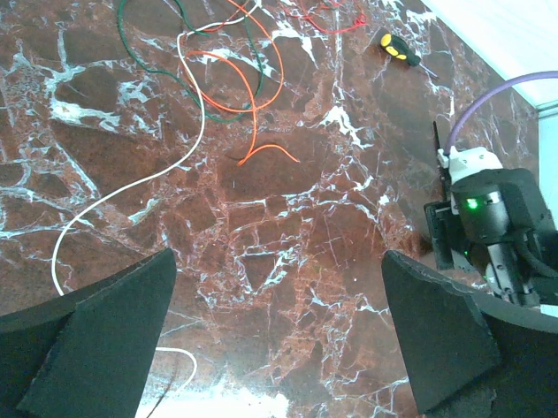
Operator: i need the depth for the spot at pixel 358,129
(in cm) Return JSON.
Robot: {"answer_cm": 46.8}
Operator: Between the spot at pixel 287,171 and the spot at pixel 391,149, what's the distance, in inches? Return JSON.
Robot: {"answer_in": 7.6}
